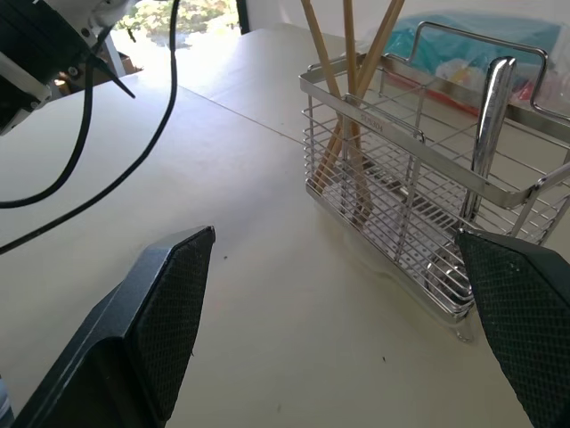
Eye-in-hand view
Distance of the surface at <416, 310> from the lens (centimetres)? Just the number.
28.4
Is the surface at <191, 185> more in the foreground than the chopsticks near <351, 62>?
No.
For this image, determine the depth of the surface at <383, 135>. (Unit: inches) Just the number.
9.1
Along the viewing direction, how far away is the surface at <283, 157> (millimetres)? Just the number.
471
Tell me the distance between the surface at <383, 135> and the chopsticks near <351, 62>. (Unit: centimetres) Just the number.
11.4
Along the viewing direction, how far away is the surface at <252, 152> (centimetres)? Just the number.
48.7
